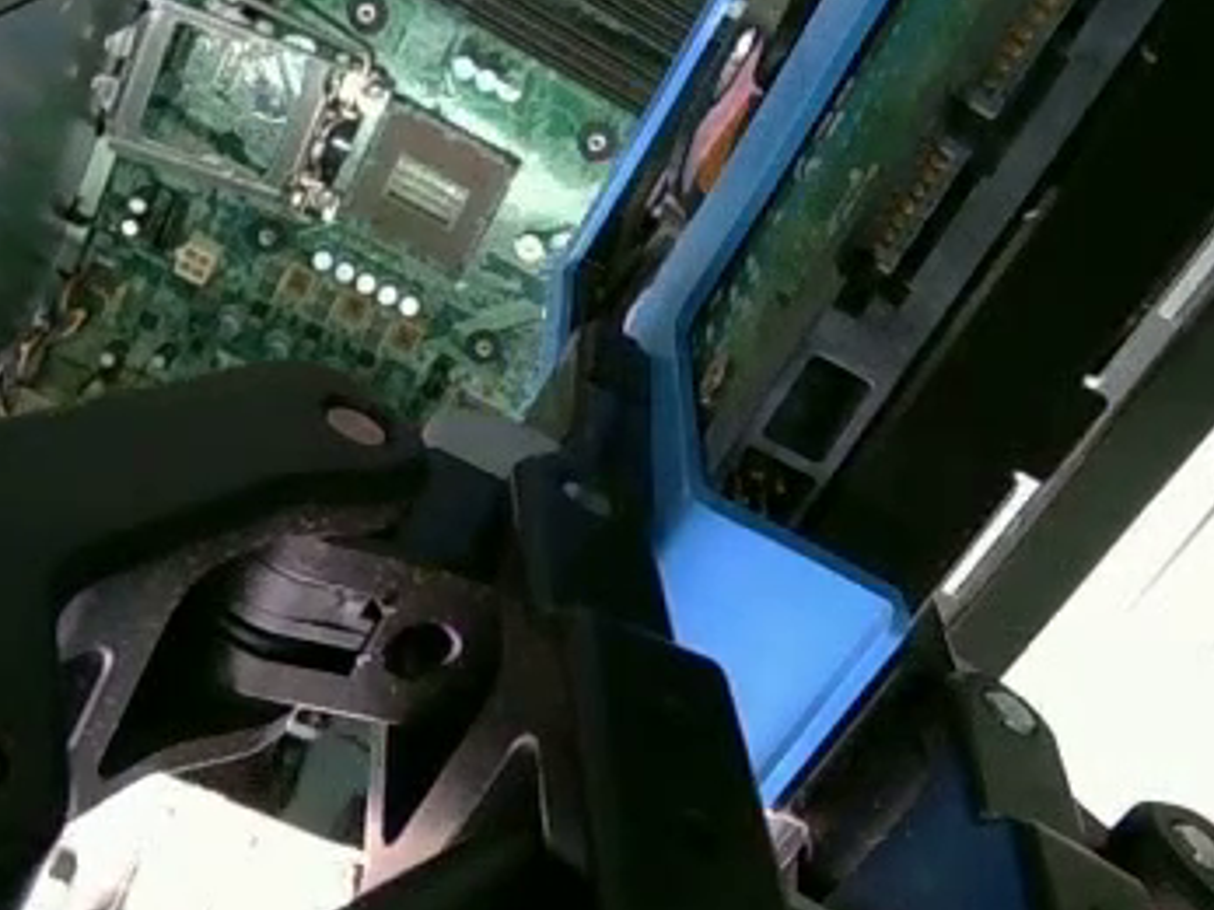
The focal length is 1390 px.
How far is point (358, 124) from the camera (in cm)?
40.7
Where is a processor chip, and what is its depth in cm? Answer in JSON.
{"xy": [432, 183], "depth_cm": 41.7}
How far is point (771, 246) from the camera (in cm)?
14.5
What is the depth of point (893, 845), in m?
0.124
